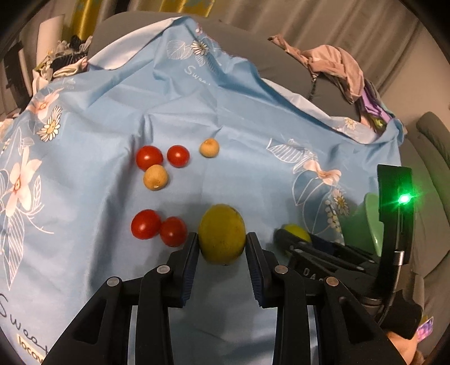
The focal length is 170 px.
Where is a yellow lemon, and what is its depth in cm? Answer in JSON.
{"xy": [220, 224], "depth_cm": 10.7}
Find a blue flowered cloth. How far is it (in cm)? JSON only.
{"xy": [253, 134], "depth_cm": 25.5}
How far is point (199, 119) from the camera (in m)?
0.228
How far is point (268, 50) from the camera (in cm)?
39.2
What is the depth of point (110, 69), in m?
0.310
